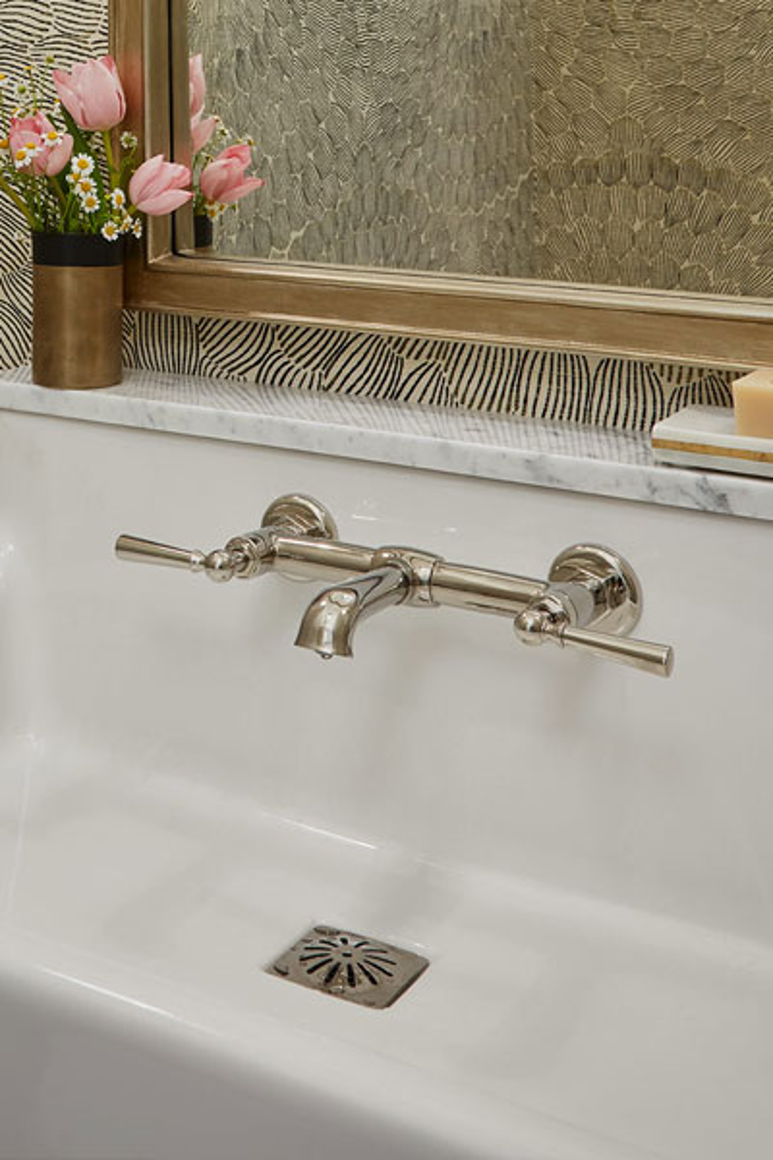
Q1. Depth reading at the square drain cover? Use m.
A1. 1.32

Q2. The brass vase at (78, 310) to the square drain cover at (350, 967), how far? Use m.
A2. 0.50

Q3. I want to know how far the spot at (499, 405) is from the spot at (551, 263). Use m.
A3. 0.11

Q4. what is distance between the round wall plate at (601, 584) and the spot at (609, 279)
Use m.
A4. 0.20

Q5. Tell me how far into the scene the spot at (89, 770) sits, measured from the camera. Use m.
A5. 1.57

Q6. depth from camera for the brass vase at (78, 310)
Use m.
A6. 1.49

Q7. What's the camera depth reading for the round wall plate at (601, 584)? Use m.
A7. 1.33

